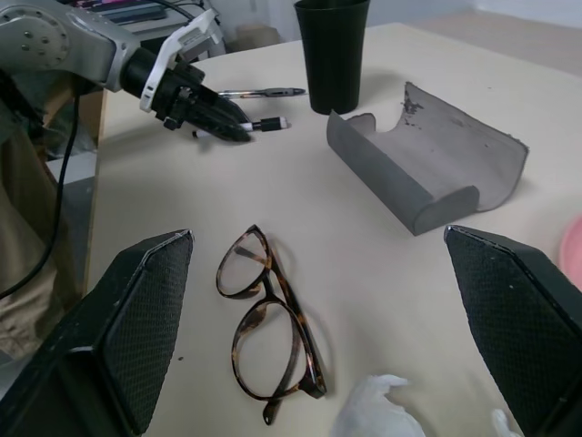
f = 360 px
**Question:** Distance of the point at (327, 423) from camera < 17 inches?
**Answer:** Yep.

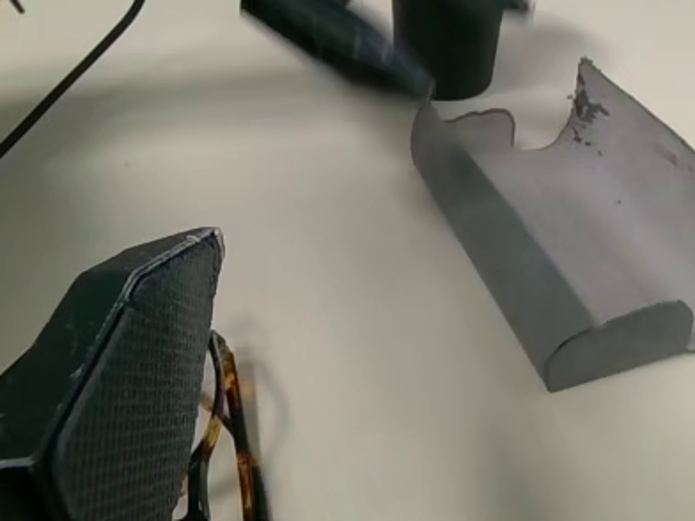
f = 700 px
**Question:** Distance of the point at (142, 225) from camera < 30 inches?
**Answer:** Yep.

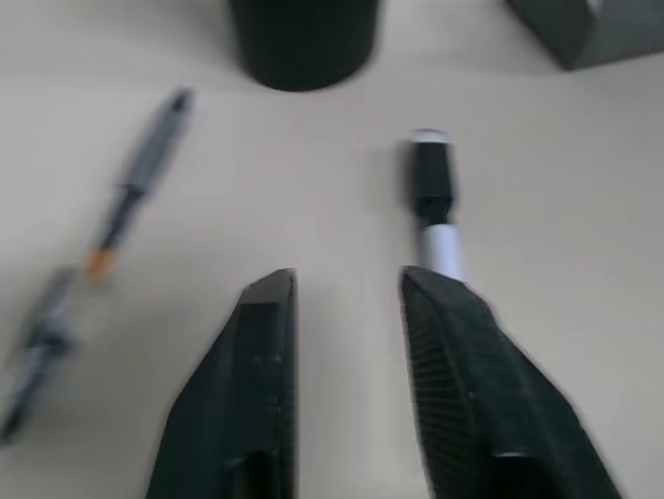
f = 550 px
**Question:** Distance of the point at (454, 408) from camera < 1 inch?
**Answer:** Nope.

